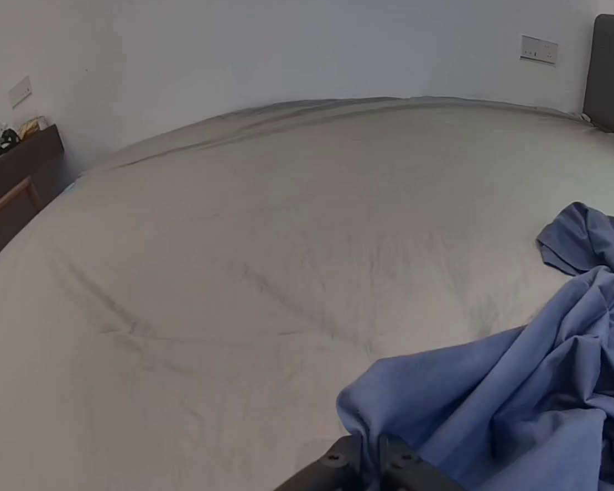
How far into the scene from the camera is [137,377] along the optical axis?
226mm

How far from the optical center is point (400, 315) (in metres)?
0.233

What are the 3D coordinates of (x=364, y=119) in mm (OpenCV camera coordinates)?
(138, -339, 792)

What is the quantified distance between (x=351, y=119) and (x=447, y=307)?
2.267ft

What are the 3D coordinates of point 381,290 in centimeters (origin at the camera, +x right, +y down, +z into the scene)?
(6.4, 3.8, 26.0)

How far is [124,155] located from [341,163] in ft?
2.951

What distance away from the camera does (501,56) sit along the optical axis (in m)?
0.913

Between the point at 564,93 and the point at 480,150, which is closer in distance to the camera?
the point at 480,150

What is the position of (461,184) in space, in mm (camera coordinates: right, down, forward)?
(216, -94, 412)

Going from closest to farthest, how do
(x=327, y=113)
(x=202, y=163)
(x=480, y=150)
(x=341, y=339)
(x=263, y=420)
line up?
(x=263, y=420)
(x=341, y=339)
(x=480, y=150)
(x=202, y=163)
(x=327, y=113)

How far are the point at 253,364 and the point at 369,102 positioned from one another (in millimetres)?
971

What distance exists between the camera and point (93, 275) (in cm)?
38.1

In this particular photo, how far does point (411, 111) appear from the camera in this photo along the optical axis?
84.1 cm

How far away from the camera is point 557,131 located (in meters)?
0.686

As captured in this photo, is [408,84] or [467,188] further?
[408,84]

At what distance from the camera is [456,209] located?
1.162ft

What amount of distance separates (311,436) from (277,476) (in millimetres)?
33

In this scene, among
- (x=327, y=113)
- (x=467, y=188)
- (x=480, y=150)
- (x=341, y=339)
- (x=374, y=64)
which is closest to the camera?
(x=341, y=339)

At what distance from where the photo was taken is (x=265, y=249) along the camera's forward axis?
1.118 ft

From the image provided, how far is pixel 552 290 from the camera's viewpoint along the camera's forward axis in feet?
0.728

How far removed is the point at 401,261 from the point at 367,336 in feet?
0.313

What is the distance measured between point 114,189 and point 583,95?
1705 mm

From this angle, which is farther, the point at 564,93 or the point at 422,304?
the point at 564,93
